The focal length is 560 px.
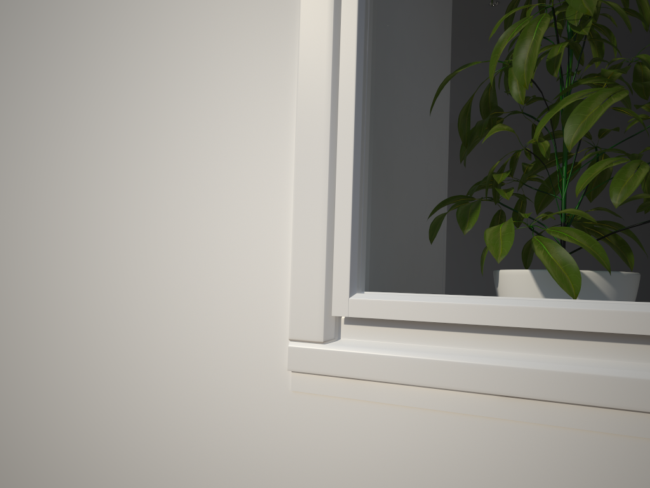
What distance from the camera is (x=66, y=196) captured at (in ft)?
2.48

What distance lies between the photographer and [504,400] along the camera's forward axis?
488 millimetres

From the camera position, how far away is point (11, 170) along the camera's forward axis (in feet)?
2.67

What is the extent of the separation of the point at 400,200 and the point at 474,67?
3.65 meters

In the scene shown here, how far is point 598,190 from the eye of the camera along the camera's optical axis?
0.78 meters

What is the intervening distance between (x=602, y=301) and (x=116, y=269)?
55 centimetres

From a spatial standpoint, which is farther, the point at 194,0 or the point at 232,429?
the point at 194,0

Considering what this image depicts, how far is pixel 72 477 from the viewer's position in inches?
28.7

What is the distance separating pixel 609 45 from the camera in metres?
3.76

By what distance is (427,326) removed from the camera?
1.74ft

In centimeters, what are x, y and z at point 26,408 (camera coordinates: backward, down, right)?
(-78, 20, -41)

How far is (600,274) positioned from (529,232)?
4978 millimetres

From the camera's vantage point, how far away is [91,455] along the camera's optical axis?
28.2 inches

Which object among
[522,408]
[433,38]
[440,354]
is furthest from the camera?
[433,38]

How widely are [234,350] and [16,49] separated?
573 millimetres

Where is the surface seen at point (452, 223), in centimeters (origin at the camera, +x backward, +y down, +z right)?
(-560, -42, 127)

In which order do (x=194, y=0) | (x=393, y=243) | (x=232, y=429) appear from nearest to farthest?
1. (x=232, y=429)
2. (x=194, y=0)
3. (x=393, y=243)

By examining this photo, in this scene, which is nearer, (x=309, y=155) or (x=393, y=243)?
(x=309, y=155)

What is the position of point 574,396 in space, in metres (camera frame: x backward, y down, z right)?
(-0.46, 0.11, 0.20)

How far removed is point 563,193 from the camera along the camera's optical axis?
0.65m

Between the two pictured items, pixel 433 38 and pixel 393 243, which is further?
pixel 433 38

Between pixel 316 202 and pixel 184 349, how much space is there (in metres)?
0.24

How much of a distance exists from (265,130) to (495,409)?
37cm
